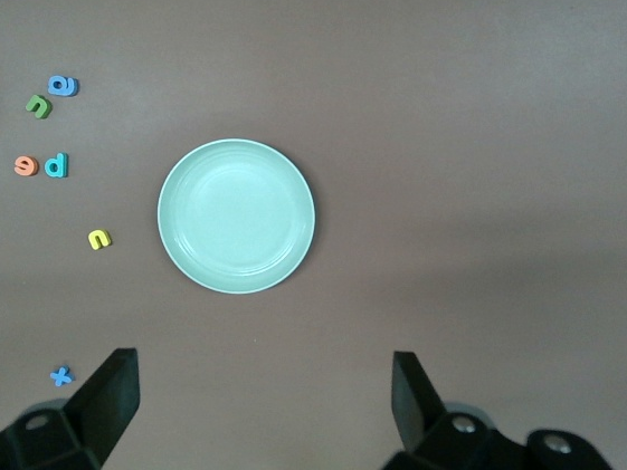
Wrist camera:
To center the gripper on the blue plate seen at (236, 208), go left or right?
left
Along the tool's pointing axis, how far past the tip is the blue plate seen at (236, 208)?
approximately 15.9 in
